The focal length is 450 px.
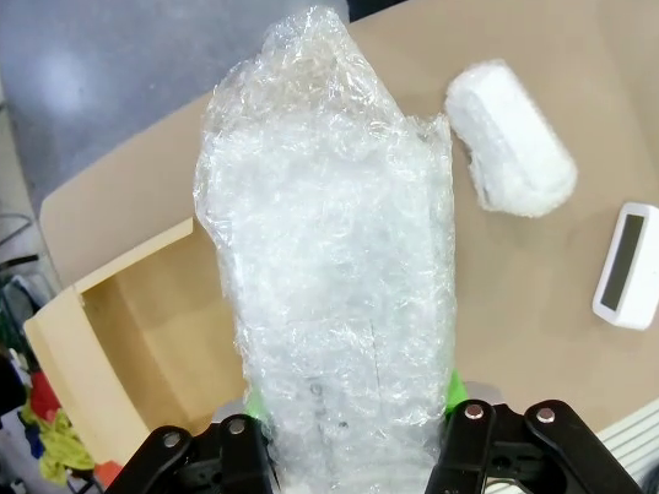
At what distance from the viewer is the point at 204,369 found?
0.539m

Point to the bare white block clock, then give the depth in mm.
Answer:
(635, 264), 391 mm

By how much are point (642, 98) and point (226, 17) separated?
4.397ft

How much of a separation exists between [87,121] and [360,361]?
5.640 ft

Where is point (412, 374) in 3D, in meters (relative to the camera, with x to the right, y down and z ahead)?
(0.019, 0.030, 0.101)

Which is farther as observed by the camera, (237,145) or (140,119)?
(140,119)

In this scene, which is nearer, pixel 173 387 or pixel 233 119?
pixel 233 119

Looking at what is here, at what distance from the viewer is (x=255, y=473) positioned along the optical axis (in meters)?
0.089

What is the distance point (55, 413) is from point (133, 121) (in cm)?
112.2

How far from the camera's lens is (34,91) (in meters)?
1.481

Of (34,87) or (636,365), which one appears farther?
(34,87)

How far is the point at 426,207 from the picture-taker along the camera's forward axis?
0.089m

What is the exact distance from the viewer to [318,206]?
9.1cm

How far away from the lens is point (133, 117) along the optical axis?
1.440 meters

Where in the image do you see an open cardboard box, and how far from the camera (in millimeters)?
[141, 353], 527 millimeters

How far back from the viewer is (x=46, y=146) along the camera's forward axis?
1503 mm

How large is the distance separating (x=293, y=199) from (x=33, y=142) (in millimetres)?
1906

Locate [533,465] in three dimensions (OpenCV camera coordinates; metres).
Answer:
(0.049, 0.054, 0.092)

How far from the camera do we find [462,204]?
473mm
